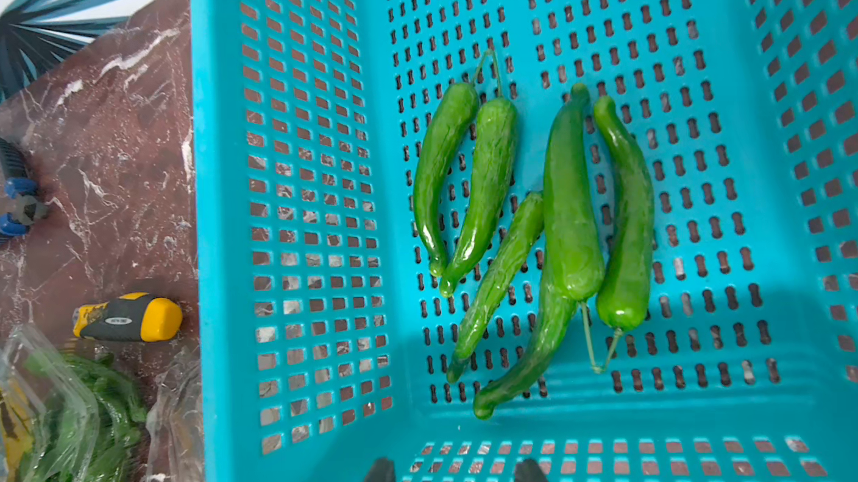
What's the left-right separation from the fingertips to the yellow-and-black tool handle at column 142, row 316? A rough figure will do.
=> 0.24 metres left.
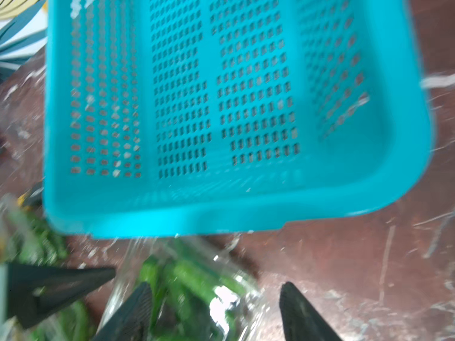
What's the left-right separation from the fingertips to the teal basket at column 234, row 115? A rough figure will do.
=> 0.02 metres right.
